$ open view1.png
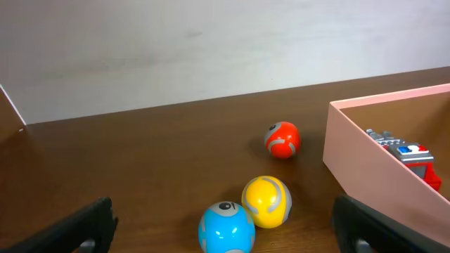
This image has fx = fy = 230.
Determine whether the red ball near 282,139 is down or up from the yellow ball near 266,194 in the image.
Up.
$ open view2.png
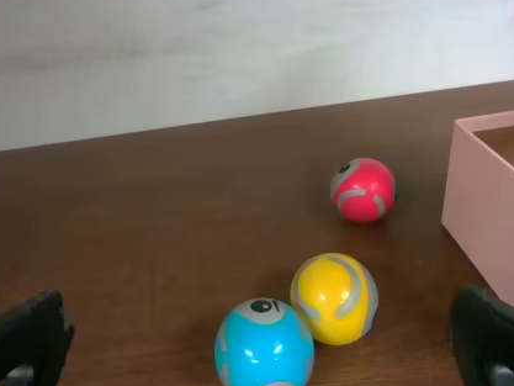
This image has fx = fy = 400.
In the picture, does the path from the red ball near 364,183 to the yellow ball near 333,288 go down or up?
Down.
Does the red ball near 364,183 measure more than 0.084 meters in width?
No.
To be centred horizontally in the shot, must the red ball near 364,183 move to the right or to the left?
Left.
